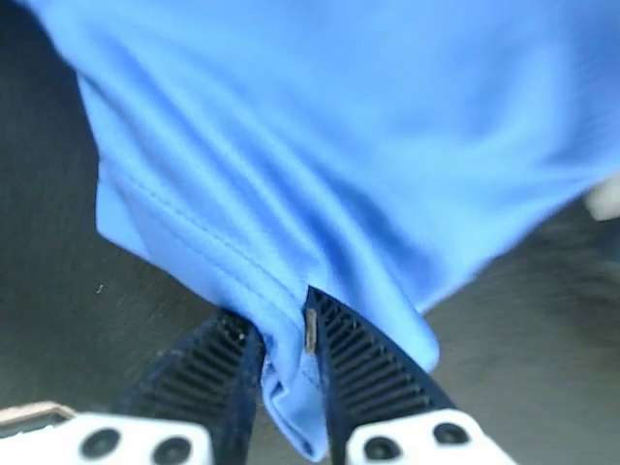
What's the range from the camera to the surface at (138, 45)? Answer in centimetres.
13.2 centimetres.

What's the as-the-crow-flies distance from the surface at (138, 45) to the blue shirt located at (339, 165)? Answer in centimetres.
7.2 centimetres.

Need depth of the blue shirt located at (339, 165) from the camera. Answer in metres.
0.148 metres.

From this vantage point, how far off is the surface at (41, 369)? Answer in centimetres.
19.2 centimetres.

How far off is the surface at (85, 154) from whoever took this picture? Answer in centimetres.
15.8 centimetres.

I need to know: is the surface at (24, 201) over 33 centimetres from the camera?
No.

